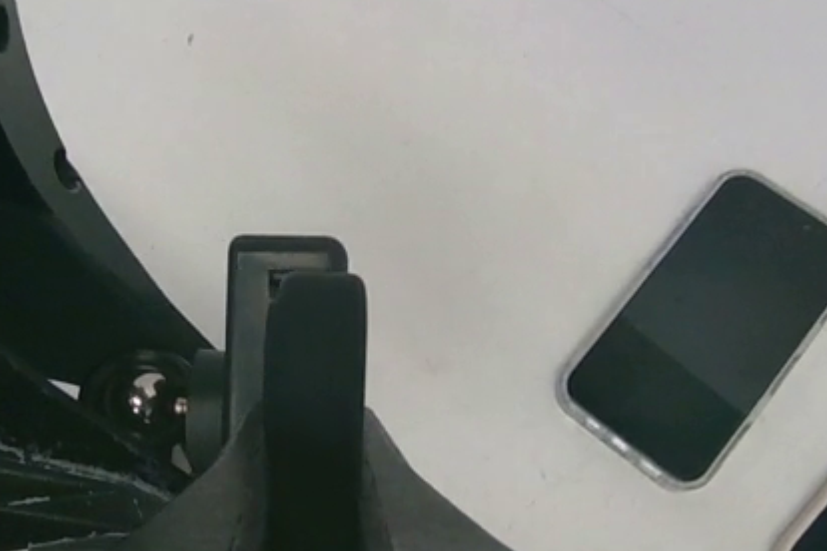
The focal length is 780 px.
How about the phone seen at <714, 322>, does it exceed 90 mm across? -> No
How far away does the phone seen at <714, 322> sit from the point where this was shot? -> 349 mm
